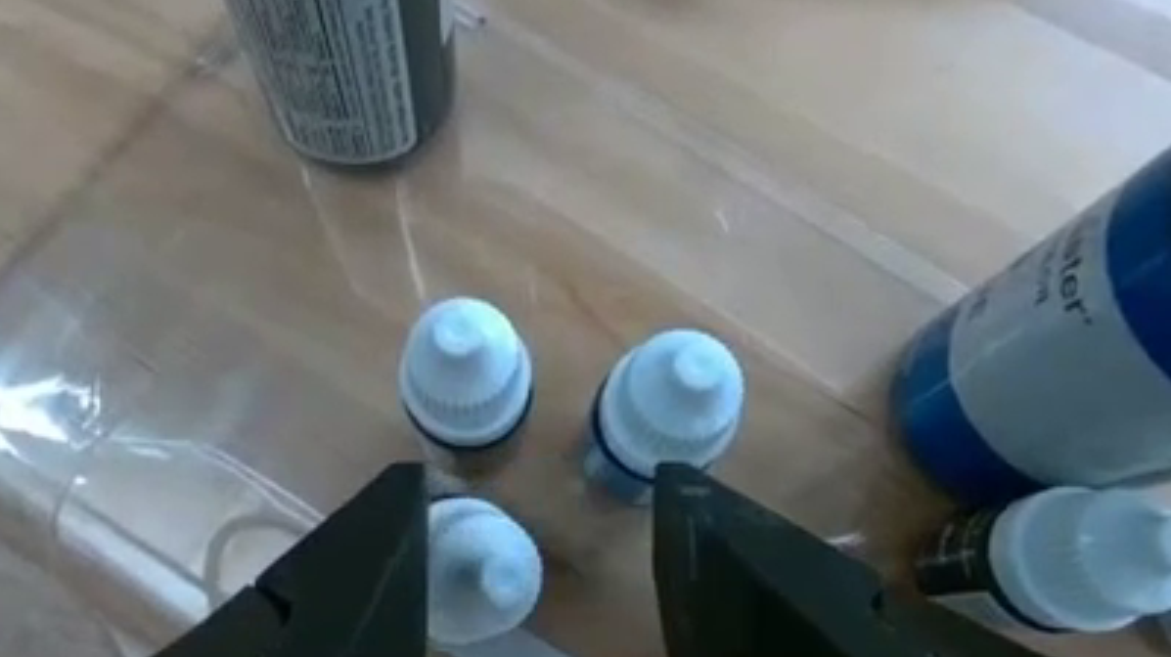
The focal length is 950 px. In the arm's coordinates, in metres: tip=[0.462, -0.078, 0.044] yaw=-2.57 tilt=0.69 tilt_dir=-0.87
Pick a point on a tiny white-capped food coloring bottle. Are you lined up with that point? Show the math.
Tiny white-capped food coloring bottle: pixel (482, 564)
Where the gripper would land if it went straight down: (555, 544)
Gap right in the picture ≈ -0.009 m
Gap up in the picture ≈ -0.006 m
Picture right, in the arm's axes = (cos(yaw), sin(yaw)) = (cos(-2.57), sin(-2.57)) = (-0.841, -0.541)
Picture up, in the arm's axes = (-sin(yaw), cos(yaw)) = (0.541, -0.841)
Move = gap right · picture right + gap up · picture up = -0.009 · (-0.841, -0.541) + (-0.006) · (0.541, -0.841) = (0.004, 0.010) m
Target = tip + move = (0.462, -0.078) + (0.004, 0.010) = (0.466, -0.068) m
Distance to move = √(0.004² + 0.010²) = 0.011 m
Lined up (within 0.02 m)? 0.011 < 0.02, so yes
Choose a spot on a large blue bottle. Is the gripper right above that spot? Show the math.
Large blue bottle: pixel (1148, 335)
Where the gripper would land if it went straight down: (555, 544)
Gap right in the picture ≈ 0.064 m
Gap up in the picture ≈ 0.015 m
Picture right, in the arm's axes = (cos(yaw), sin(yaw)) = (cos(-2.57), sin(-2.57)) = (-0.841, -0.541)
Picture up, in the arm's axes = (-sin(yaw), cos(yaw)) = (0.541, -0.841)
Move = gap right · picture right + gap up · picture up = 0.064 · (-0.841, -0.541) + 0.015 · (0.541, -0.841) = (-0.046, -0.047) m
Target = tip + move = (0.462, -0.078) + (-0.046, -0.047) = (0.416, -0.125) m
Distance to move = √((-0.046)² + (-0.047)²) = 0.066 m
Lined up (within 0.02 m)? 0.066 ≥ 0.02, so no
